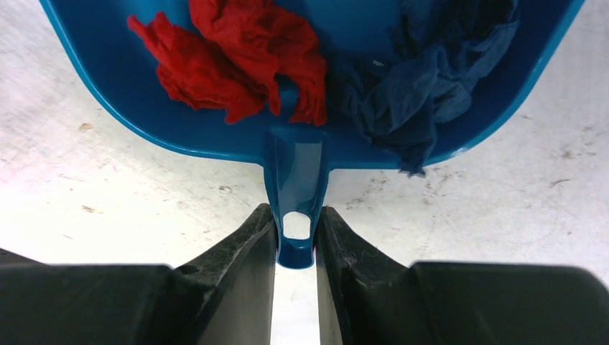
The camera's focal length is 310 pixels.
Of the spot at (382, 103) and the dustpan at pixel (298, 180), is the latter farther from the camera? Yes
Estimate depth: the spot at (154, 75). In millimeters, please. 100 millimeters
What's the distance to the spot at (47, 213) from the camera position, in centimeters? 17.3 centimeters
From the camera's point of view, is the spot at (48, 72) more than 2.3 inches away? Yes
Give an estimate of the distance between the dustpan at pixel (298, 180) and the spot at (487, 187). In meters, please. 0.095 meters
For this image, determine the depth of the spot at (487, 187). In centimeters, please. 14.6 centimeters
